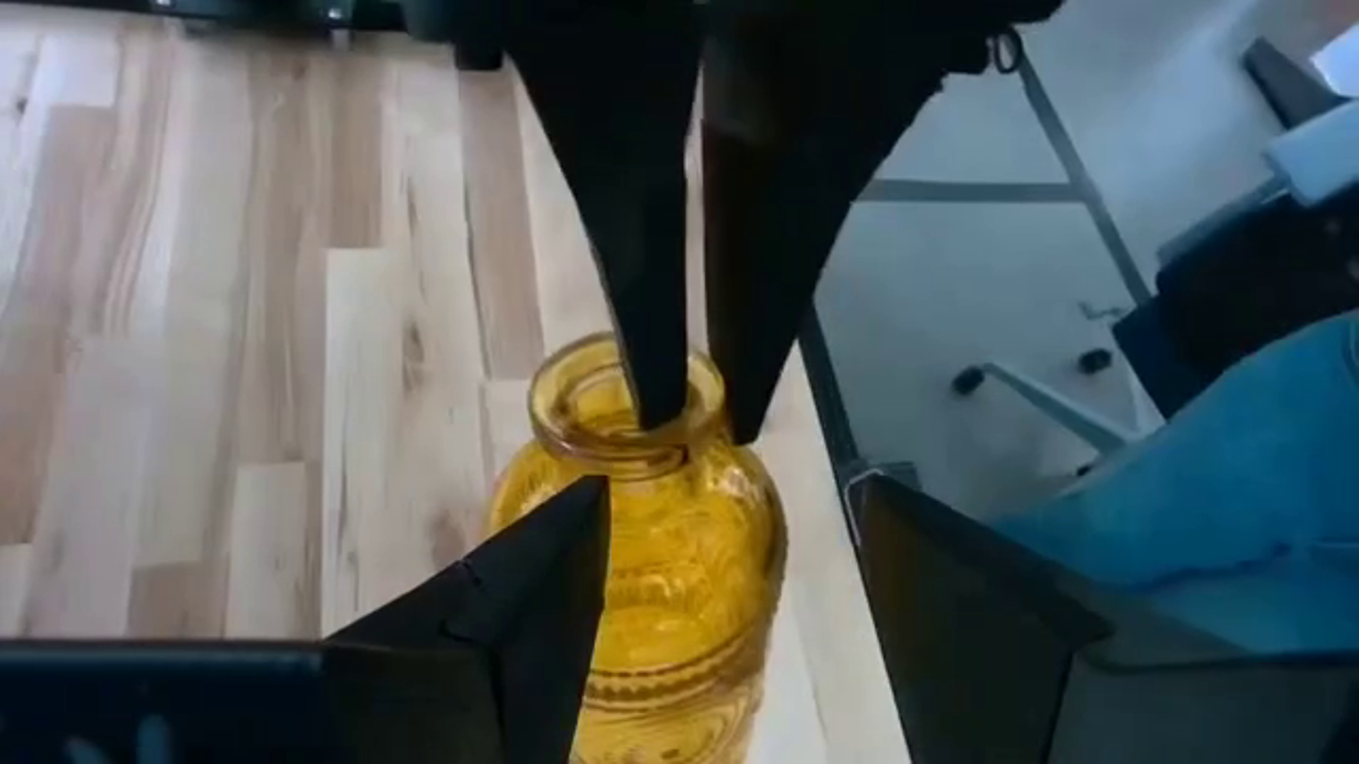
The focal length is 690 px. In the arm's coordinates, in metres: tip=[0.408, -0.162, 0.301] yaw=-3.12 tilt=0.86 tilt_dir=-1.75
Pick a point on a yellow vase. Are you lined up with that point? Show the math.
Yellow vase: pixel (701, 540)
Going straight down, the gripper lands at: (712, 543)
Error right in the image ≈ -0.002 m
Error up in the image ≈ 0.001 m
Image right, in the arm's axes = (cos(yaw), sin(yaw)) = (cos(-3.12), sin(-3.12)) = (-1.000, -0.022)
Image up, in the arm's axes = (-sin(yaw), cos(yaw)) = (0.022, -1.000)
Move = error right × image right + error up × image up = -0.002 × (-1.000, -0.022) + 0.001 × (0.022, -1.000) = (0.002, -0.001) m
Target = tip + move = (0.408, -0.162) + (0.002, -0.001) = (0.410, -0.163) m
Length of the move = √(0.002² + (-0.001)²) = 0.002 m
Lined up (within 0.02 m)? 0.002 < 0.02, so yes
